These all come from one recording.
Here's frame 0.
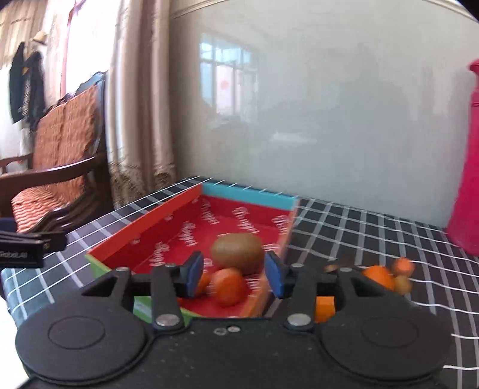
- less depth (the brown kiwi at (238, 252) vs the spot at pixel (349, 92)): the brown kiwi at (238, 252)
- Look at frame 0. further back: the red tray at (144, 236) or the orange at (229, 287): the red tray
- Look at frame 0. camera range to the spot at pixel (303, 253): 0.295 m
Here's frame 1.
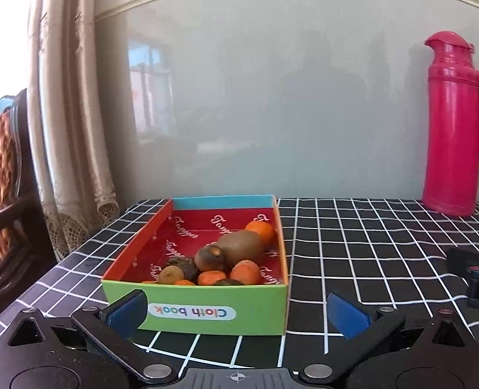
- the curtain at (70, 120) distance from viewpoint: 0.573 m
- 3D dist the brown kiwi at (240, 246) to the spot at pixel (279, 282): 0.061 m
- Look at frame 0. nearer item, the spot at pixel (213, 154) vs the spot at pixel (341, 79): the spot at pixel (341, 79)
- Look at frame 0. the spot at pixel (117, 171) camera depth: 0.612 m
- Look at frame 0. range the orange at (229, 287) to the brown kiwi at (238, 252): 0.043 m
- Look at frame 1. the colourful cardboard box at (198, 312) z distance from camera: 0.214 m
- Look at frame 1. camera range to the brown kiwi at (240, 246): 0.311 m
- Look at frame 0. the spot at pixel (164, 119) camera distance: 0.593 m
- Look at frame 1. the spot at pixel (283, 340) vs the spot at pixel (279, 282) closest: the spot at pixel (283, 340)
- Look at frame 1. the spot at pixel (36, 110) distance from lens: 0.514 m
